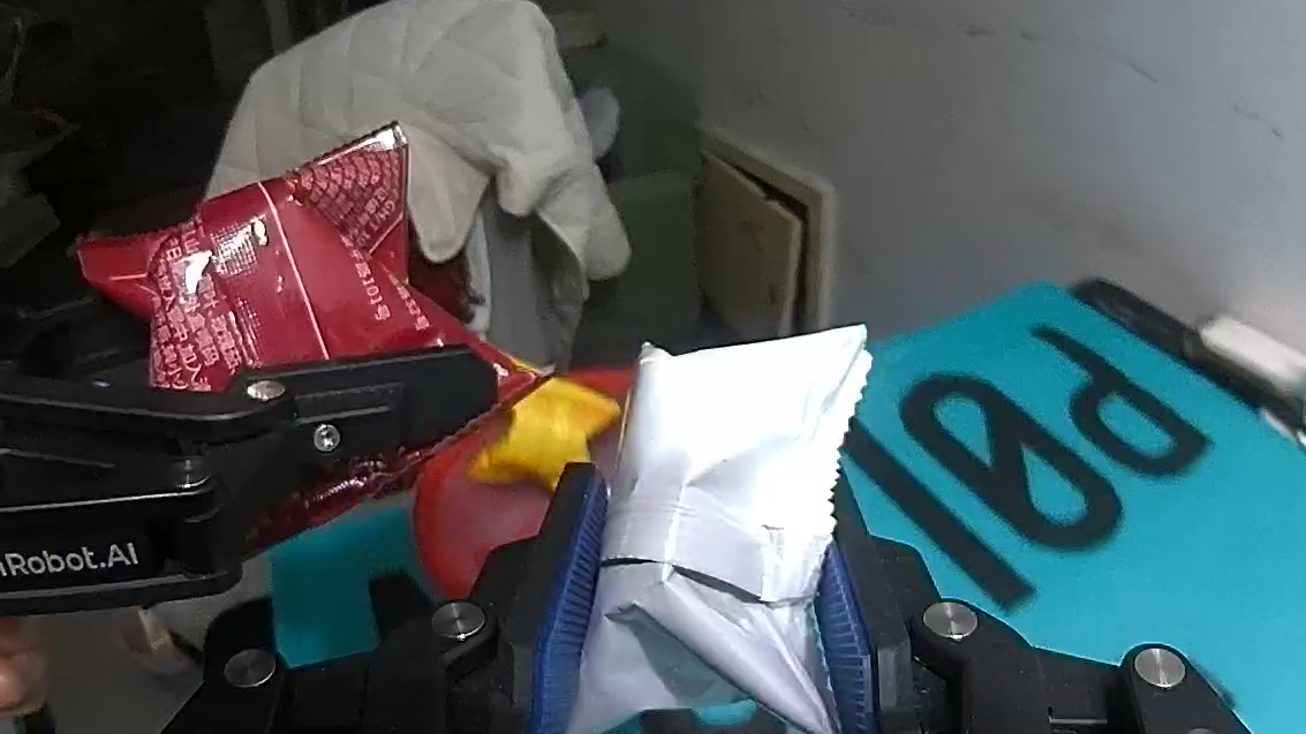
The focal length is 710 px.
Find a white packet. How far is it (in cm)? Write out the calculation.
Pixel: (729, 455)
Endpoints: (605, 527), (827, 546)
Size in the image = √((827 - 605)² + (546 - 527)²) = 223 px
Physical size ≈ 3.1 cm
Depth = focal length × physical size / size in the image = 710 × 3.1 / 223 = 9.9 cm
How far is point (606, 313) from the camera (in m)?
1.201
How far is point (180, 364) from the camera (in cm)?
10.5
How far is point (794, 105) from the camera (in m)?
1.005
